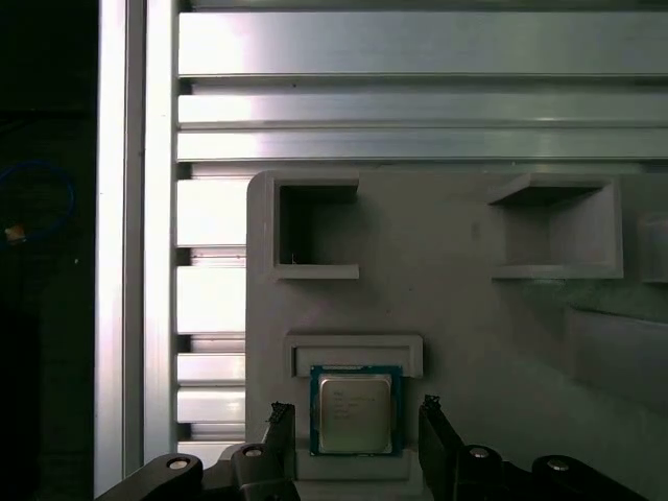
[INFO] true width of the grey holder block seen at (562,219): 0.046 m
